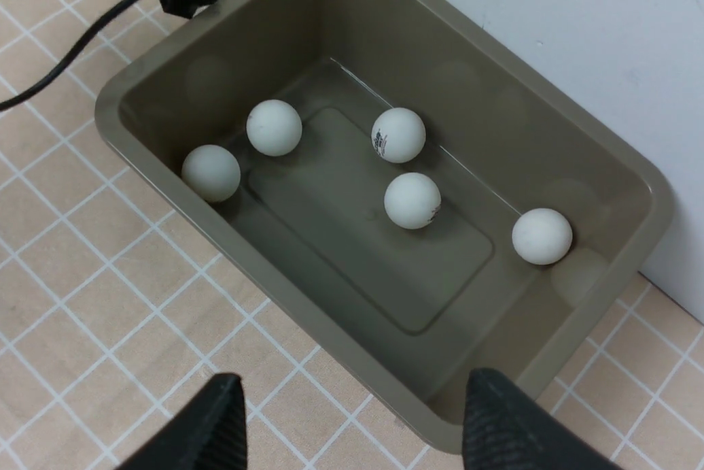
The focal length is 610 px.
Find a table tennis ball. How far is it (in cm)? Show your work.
Position in the image: (412, 196)
Edge pixels: (392, 181), (432, 220)
Apparent size = √((432 − 392)² + (220 − 181)²) = 56 px
Physical size ≈ 3.9 cm
Distance = focal length × physical size ÷ apparent size = 610 × 3.9 ÷ 56 = 42.5 cm
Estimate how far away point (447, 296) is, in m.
0.438
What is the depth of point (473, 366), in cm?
41.6
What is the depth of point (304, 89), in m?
0.492
